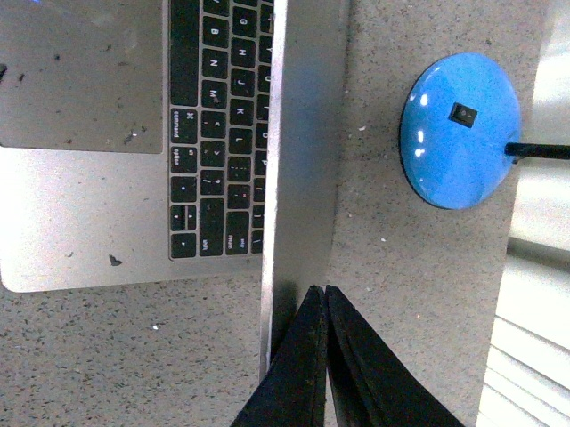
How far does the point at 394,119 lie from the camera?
0.297 metres

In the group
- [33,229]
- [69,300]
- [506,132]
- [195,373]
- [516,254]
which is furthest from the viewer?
[516,254]

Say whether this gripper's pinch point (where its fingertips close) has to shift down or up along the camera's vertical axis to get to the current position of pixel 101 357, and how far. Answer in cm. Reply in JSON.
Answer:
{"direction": "down", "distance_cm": 7.1}

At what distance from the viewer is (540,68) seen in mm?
360

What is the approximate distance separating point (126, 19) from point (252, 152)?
106 millimetres

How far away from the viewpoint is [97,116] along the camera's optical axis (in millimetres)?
202

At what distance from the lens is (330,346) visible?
8.8 cm

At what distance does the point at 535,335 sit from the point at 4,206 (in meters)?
0.464

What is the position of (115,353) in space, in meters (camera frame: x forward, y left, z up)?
(0.239, 0.116, -0.092)

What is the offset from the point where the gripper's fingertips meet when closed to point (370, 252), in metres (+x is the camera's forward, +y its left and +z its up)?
(0.212, -0.067, -0.008)

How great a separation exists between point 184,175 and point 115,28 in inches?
3.56

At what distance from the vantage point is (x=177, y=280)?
247 mm

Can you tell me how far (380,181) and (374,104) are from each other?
0.064 meters

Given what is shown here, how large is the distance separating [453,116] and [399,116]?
0.139 ft

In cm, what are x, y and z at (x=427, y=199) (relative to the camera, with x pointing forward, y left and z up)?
(32.2, -13.0, 1.7)

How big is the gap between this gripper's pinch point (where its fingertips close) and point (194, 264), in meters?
0.158

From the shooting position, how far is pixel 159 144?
0.218 meters

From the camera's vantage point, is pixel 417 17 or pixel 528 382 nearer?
pixel 417 17

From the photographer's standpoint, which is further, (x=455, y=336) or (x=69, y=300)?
(x=455, y=336)

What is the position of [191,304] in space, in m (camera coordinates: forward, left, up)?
(0.255, 0.067, -0.062)

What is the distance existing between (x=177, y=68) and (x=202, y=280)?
0.142 metres

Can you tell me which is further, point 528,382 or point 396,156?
point 528,382

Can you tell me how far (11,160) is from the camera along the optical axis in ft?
0.627

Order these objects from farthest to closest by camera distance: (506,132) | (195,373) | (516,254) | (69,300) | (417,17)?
(516,254)
(506,132)
(417,17)
(195,373)
(69,300)

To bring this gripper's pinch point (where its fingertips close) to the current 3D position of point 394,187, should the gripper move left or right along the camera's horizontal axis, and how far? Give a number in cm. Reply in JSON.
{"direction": "right", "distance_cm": 8.8}

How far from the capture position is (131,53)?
20.3 centimetres

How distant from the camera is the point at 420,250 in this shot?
1.105ft
